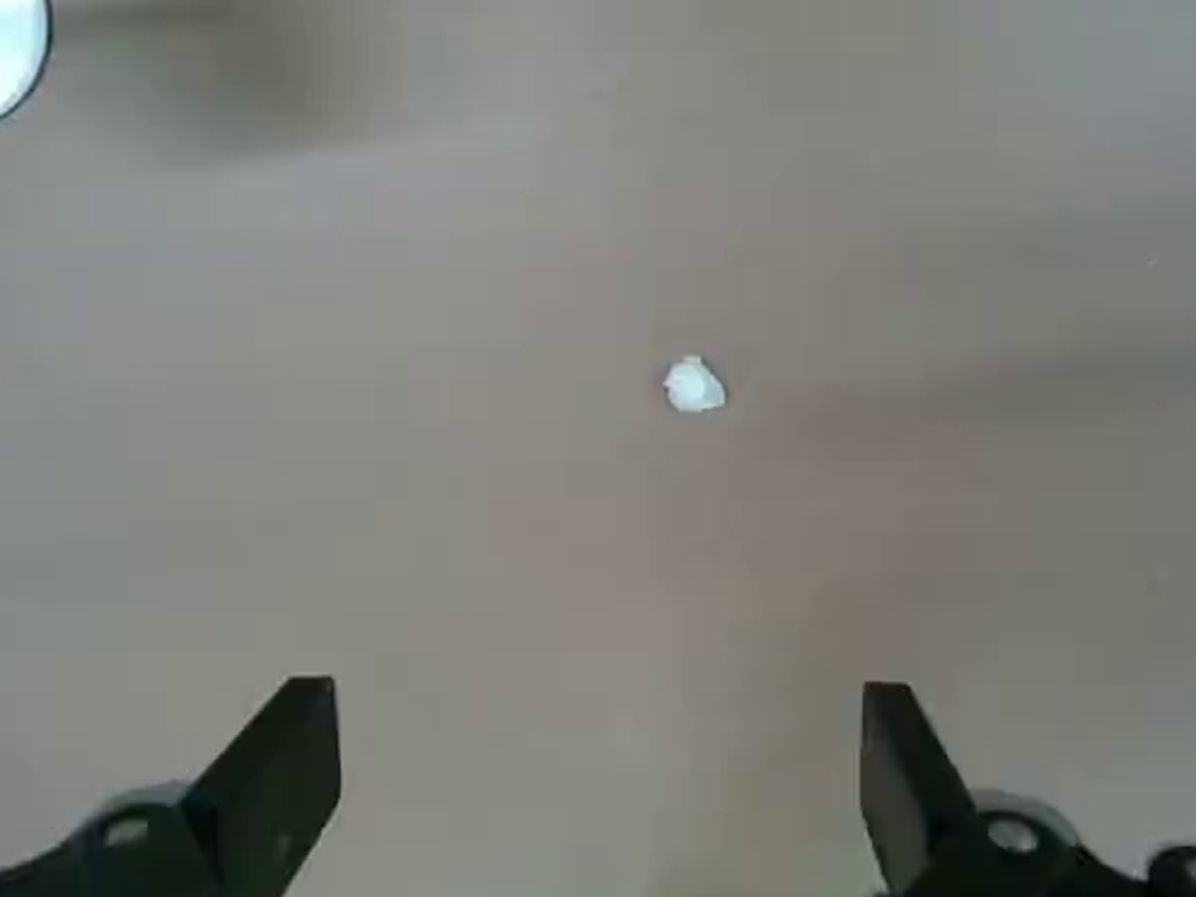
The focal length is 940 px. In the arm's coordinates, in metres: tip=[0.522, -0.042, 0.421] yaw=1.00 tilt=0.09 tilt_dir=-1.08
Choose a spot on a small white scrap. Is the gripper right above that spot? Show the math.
Small white scrap: pixel (694, 392)
Going straight down, the gripper lands at: (683, 334)
Gap right in the picture: about 0.006 m
Gap up in the picture: about -0.035 m
Picture right, in the arm's axes = (cos(yaw), sin(yaw)) = (cos(1.00), sin(1.00)) = (0.540, 0.841)
Picture up, in the arm's axes = (-sin(yaw), cos(yaw)) = (-0.841, 0.540)
Move = gap right * picture right + gap up * picture up = 0.006 * (0.540, 0.841) + (-0.035) * (-0.841, 0.540) = (0.033, -0.014) m
New position = tip + move = (0.522, -0.042) + (0.033, -0.014) = (0.555, -0.056) m
Length of the move = sqrt(0.033^2 + (-0.014)^2) = 0.036 m
Lined up (within 0.02 m)? 0.036 >= 0.02, so no
